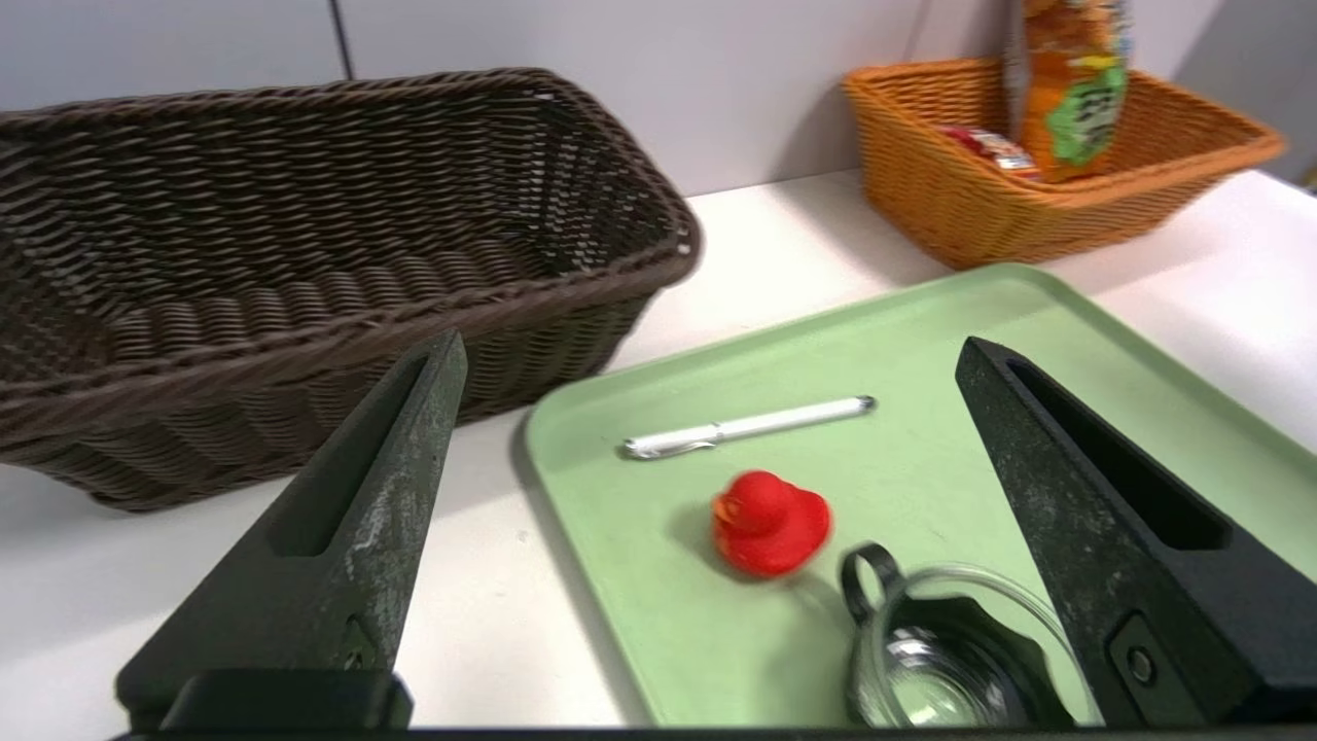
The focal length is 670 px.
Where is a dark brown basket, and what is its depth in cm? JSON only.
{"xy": [253, 235], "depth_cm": 35.6}
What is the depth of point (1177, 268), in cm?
50.2
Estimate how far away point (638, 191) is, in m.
0.32
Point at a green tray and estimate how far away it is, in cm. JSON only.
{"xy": [734, 644], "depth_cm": 26.2}
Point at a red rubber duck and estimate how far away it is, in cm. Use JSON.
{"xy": [770, 516], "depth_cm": 26.6}
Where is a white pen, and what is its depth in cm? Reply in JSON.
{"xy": [665, 444], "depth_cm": 32.3}
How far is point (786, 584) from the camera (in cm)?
28.2
